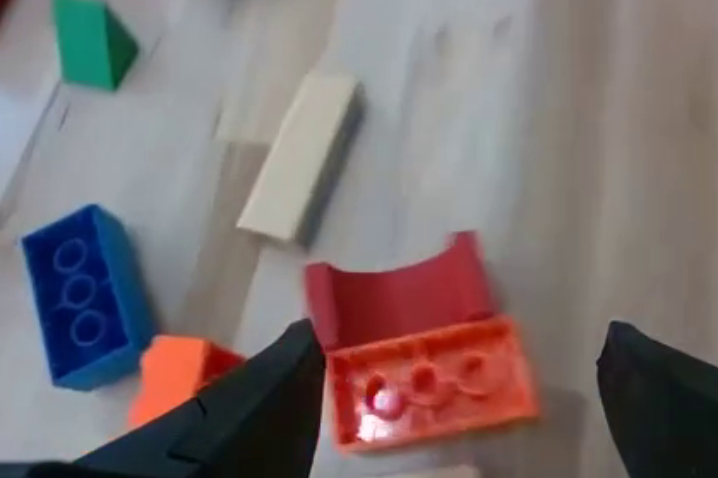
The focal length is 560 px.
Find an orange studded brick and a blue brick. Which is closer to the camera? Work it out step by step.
Orange studded brick: at (429, 382), depth ≈ 17.8 cm
Blue brick: at (79, 292), depth ≈ 20.8 cm
Depths: 17.8 < 20.8
Closer: orange studded brick
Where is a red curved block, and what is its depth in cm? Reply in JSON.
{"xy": [398, 293], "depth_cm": 20.0}
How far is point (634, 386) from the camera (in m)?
0.090
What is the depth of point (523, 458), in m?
0.183
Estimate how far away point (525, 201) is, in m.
0.217
